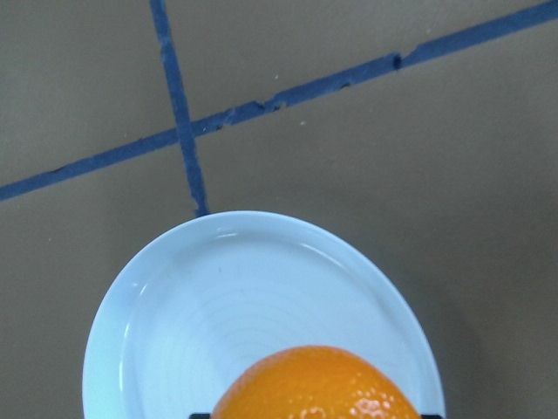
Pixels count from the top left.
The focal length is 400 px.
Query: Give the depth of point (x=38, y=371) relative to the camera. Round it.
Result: Looks like 26 cm.
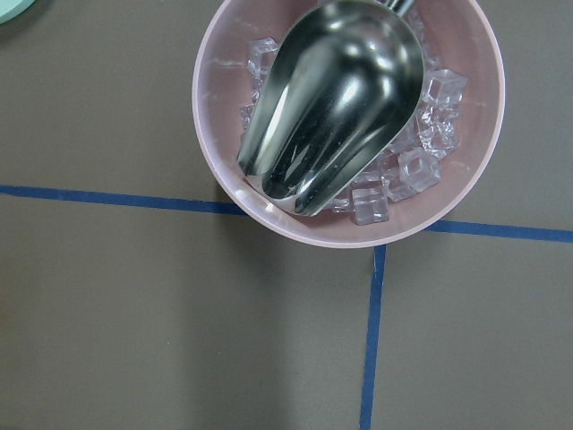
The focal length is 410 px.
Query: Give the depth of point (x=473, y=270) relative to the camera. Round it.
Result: Looks like 35 cm.
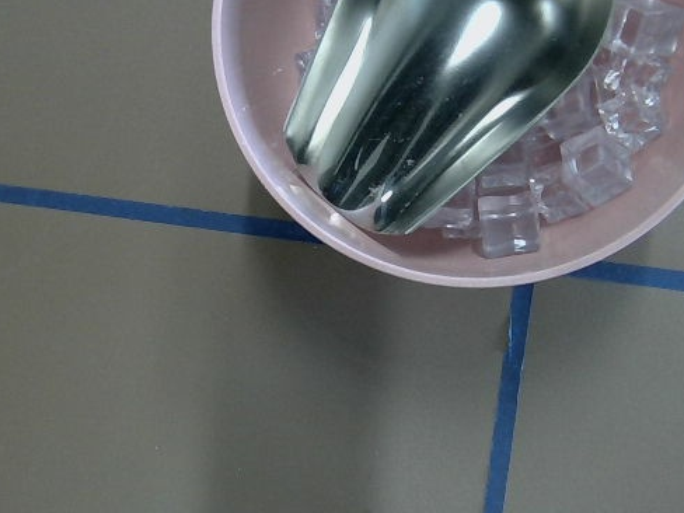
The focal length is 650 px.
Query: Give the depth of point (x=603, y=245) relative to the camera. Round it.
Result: Looks like 24 cm.
